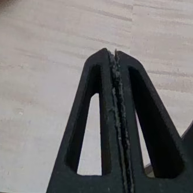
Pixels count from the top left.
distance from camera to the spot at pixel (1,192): 23.3 cm
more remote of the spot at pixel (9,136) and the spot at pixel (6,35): the spot at pixel (6,35)
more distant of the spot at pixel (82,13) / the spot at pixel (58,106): the spot at pixel (82,13)
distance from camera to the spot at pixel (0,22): 32.7 cm
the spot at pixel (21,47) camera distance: 31.0 cm
